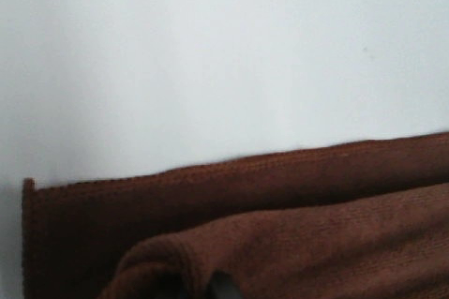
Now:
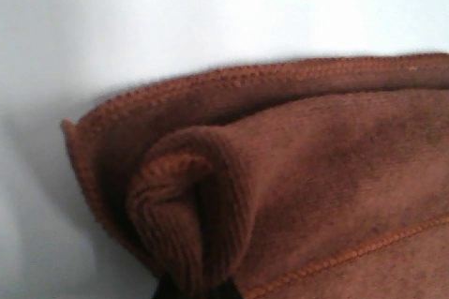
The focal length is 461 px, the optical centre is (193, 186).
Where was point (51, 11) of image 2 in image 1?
[81, 136]
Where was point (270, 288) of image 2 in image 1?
out of view
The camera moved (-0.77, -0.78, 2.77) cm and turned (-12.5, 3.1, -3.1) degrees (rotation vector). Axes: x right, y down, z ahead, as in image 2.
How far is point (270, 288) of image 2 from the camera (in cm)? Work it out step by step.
In image 1: out of view, so can't triangulate
Estimated depth ≈ 14.5 cm
